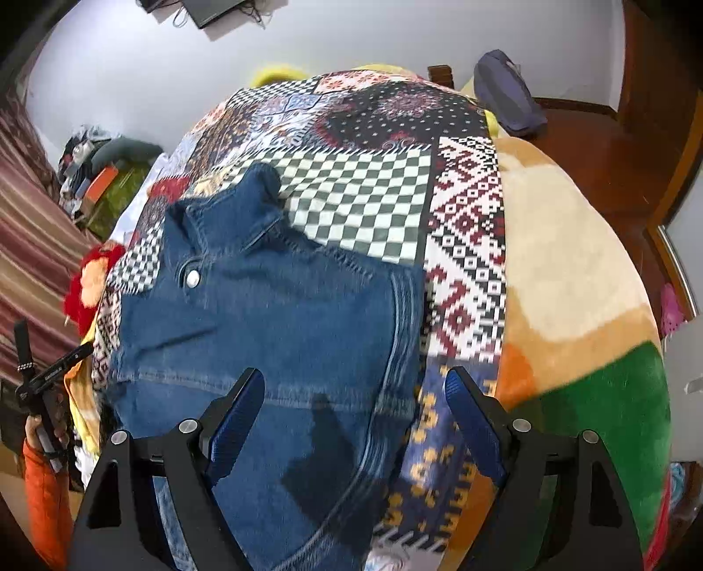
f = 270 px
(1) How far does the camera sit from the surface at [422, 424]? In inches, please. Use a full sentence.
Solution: Seen from the camera, the surface at [422, 424] lies at a depth of 6.2 inches.
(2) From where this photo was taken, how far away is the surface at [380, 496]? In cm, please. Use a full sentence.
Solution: Relative to the camera, the surface at [380, 496] sits at a depth of 13.2 centimeters.
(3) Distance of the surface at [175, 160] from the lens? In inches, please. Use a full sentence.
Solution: Relative to the camera, the surface at [175, 160] sits at a depth of 20.3 inches.
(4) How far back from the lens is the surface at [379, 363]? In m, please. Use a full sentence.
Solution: From the lens, the surface at [379, 363] is about 0.159 meters away.
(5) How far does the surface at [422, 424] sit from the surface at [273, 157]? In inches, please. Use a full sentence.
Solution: Going straight from the surface at [273, 157] to the surface at [422, 424] covers 13.6 inches.
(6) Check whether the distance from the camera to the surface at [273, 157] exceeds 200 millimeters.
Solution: yep
